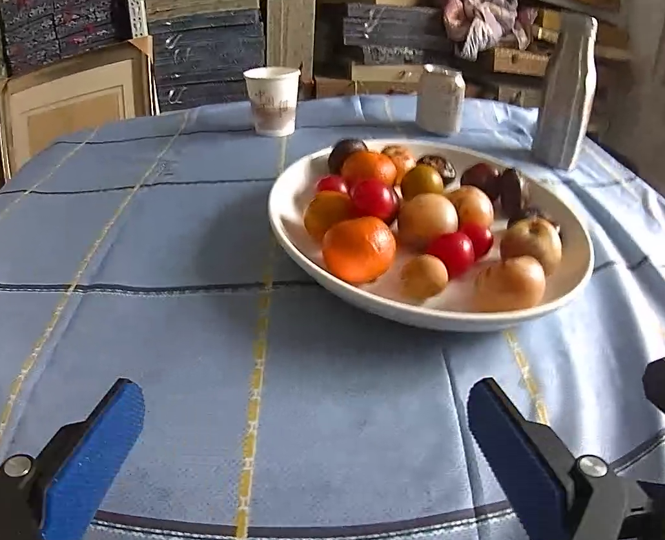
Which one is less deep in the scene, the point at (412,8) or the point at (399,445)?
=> the point at (399,445)
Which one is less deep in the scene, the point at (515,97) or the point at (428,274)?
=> the point at (428,274)
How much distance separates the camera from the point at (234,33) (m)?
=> approx. 1.119 metres
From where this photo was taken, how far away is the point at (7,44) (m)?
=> approx. 0.944 metres
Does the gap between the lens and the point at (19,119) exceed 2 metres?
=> no
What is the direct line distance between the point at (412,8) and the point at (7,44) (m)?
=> approx. 1.525 metres
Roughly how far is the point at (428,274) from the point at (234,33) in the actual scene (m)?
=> approx. 1.240 metres
